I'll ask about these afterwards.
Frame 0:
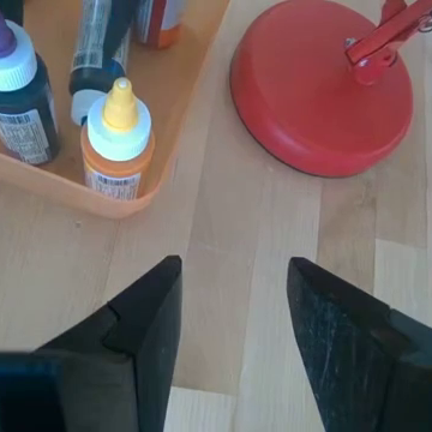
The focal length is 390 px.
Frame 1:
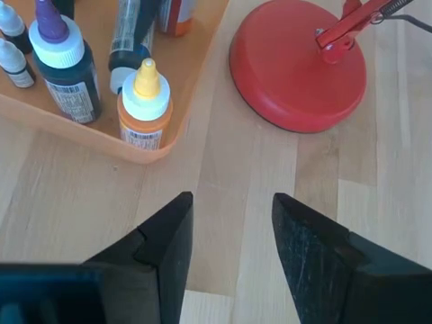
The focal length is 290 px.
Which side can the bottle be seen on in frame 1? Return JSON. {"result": "left"}
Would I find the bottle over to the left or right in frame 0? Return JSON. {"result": "left"}
